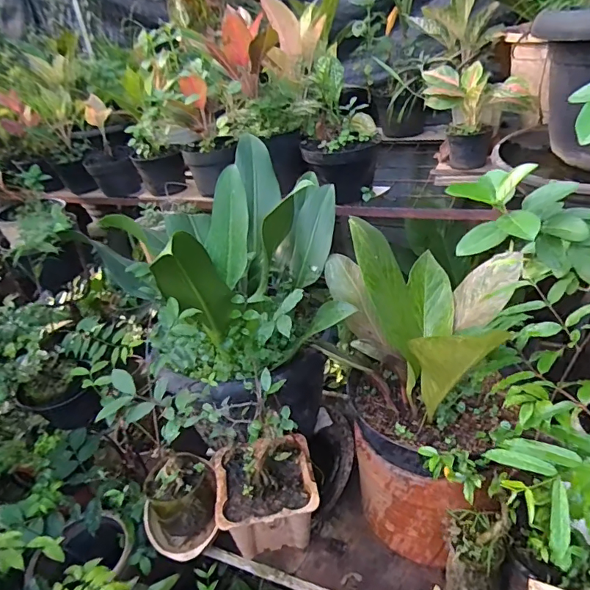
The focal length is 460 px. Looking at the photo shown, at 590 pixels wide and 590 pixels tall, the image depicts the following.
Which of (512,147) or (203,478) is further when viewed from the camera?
(512,147)

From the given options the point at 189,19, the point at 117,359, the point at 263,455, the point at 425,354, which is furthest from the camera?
the point at 189,19

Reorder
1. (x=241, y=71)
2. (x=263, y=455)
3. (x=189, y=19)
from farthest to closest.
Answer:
(x=189, y=19) → (x=241, y=71) → (x=263, y=455)

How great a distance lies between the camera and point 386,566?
0.861 metres

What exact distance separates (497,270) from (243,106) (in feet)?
2.600

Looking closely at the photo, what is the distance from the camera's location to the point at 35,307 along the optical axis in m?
0.974

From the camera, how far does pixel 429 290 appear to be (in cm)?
87.6

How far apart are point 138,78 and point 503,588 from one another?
1.414 metres

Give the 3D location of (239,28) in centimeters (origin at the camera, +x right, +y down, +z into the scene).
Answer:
(-12.7, -61.3, 105.1)

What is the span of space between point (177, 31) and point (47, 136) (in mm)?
572

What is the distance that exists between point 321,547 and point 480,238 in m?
0.756

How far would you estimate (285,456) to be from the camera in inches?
34.78

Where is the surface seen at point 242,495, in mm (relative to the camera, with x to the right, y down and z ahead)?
(-93, 354, 808)

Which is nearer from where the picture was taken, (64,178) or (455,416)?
(455,416)

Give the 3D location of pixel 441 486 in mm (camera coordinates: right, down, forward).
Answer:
(237, 310, 740)

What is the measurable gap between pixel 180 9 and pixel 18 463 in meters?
1.463

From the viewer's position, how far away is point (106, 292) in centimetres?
153.8

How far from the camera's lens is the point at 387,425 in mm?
835

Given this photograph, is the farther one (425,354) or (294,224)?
(294,224)

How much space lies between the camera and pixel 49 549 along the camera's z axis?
721mm

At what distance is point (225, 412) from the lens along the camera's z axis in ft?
2.137

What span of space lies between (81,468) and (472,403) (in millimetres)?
858

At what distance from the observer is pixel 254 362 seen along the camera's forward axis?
33.25 inches
